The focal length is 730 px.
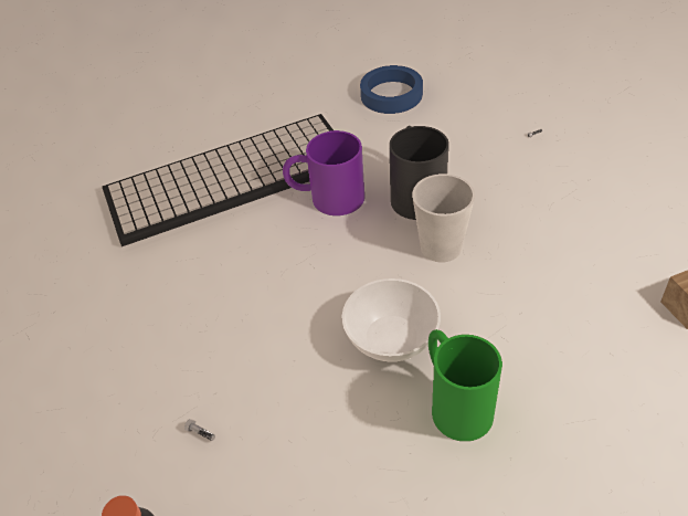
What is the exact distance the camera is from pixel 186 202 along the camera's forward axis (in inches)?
40.77

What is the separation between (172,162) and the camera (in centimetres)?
110.1

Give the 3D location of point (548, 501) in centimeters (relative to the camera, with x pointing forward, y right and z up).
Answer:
(72.7, 19.9, -23.7)

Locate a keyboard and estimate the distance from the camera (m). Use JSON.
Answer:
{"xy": [210, 181], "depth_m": 1.061}

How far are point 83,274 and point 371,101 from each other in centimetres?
51.6

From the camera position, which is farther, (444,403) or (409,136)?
(409,136)

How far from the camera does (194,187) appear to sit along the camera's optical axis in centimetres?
105.5

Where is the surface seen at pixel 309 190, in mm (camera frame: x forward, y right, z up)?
(1029, -48, 95)

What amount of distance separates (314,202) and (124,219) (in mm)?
269

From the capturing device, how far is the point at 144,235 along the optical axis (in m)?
1.006

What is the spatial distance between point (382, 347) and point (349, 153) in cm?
30.1

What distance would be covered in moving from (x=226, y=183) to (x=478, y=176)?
1.184ft

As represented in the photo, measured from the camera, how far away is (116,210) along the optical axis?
3.387 ft

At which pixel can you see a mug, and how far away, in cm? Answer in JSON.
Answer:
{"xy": [464, 368], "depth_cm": 78.6}

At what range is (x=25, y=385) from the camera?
2.813 feet

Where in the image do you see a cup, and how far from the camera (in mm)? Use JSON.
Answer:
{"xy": [442, 228], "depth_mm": 891}

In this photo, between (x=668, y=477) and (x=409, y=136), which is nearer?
(x=668, y=477)

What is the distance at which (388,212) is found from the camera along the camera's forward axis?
101.6 cm

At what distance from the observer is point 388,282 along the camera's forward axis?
2.878 ft
